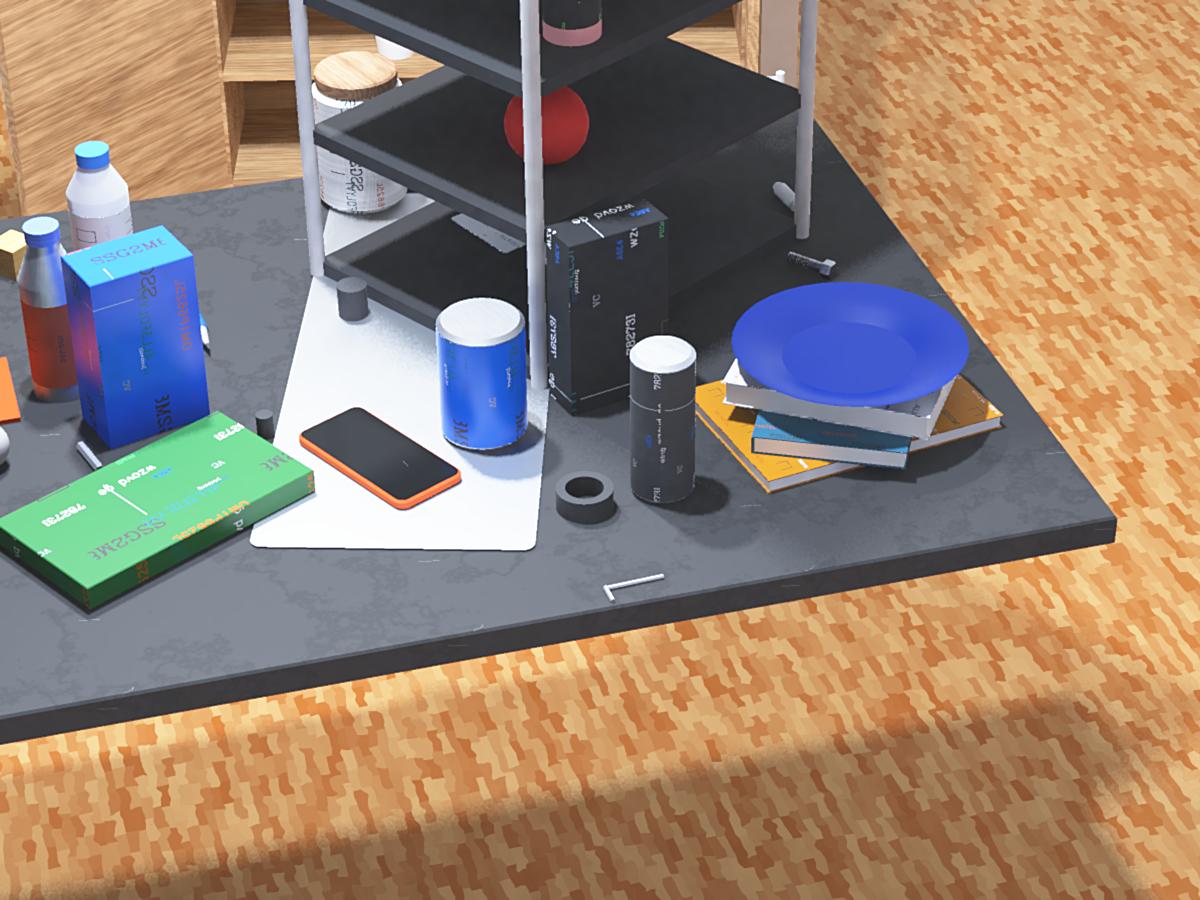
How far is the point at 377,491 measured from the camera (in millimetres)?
2263

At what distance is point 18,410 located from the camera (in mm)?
2376

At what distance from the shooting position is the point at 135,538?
218.6cm

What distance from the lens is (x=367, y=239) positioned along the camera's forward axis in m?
2.593

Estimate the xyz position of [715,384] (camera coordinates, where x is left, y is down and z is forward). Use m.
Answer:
(-0.100, -0.057, 2.384)

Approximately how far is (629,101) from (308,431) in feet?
1.478

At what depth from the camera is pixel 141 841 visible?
124.40 inches

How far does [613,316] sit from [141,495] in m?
0.423

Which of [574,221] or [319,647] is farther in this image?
[574,221]

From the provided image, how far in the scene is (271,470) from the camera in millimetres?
2263

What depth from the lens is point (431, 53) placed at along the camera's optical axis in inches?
91.21

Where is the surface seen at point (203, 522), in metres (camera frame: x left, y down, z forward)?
(0.317, 0.058, 2.203)

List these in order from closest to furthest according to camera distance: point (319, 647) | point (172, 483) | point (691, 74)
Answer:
point (319, 647) < point (172, 483) < point (691, 74)

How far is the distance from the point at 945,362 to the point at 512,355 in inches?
14.32

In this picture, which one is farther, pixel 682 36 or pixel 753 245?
pixel 682 36

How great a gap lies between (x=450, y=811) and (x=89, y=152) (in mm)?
1031

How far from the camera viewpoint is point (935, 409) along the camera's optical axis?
230.1 centimetres
